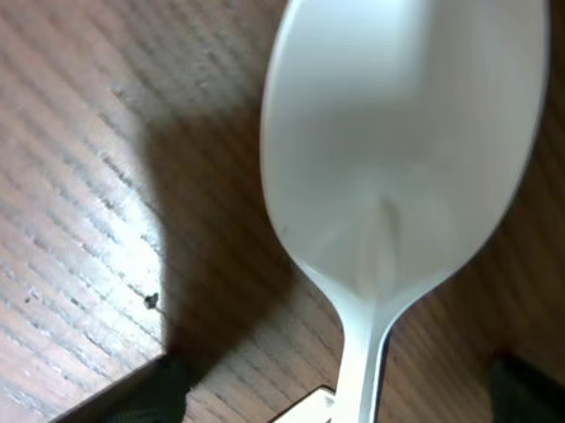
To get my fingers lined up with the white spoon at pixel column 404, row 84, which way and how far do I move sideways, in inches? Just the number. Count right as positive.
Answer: 0.5
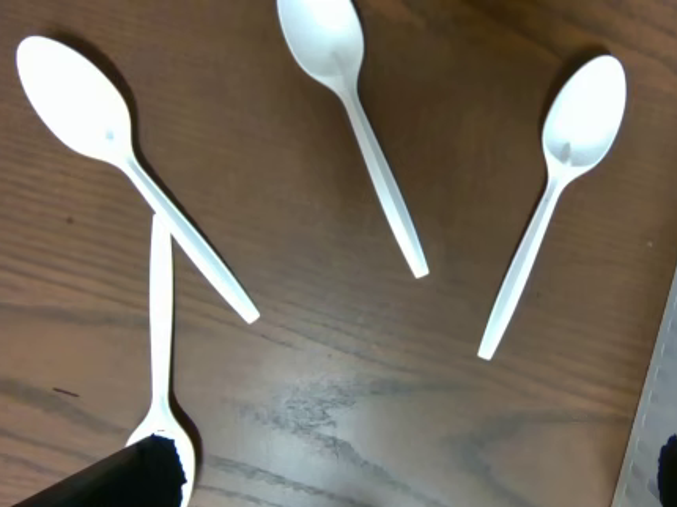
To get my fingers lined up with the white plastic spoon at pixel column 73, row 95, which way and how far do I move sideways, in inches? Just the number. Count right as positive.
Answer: -6.6
